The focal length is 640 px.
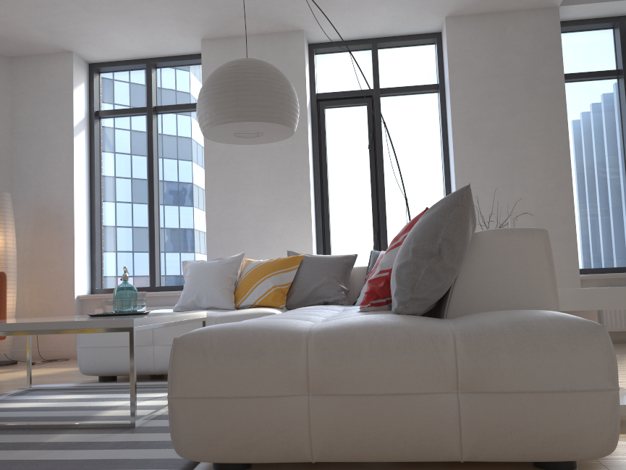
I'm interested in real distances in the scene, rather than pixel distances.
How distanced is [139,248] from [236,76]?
11.4ft

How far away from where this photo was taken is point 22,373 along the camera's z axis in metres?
4.88

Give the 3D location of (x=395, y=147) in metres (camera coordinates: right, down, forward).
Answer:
(0.81, -0.86, 6.33)

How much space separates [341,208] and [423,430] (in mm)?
4639

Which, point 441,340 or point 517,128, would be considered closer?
point 441,340

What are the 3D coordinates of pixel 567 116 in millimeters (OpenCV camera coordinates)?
(2423, -1129, 6181)

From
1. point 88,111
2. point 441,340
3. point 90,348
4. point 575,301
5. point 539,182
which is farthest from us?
point 88,111

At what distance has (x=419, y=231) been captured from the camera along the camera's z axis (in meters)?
2.20

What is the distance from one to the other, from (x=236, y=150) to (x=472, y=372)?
15.0ft

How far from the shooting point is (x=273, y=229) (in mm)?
5915

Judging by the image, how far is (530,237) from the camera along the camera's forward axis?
228 cm

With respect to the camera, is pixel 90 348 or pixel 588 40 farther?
pixel 588 40

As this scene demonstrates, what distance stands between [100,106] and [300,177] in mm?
2403

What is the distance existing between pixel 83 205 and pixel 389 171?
3055 millimetres

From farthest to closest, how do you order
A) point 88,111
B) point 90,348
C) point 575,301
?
1. point 88,111
2. point 90,348
3. point 575,301

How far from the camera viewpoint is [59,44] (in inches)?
240

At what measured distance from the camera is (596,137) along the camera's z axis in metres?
6.13

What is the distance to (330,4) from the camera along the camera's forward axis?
555cm

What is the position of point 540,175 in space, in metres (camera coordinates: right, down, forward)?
(2.00, -0.52, 5.70)

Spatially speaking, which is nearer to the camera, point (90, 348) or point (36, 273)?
point (90, 348)

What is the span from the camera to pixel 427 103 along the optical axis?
6.33 m

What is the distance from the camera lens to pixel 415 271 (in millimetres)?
2144

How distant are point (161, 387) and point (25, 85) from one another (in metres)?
4.08
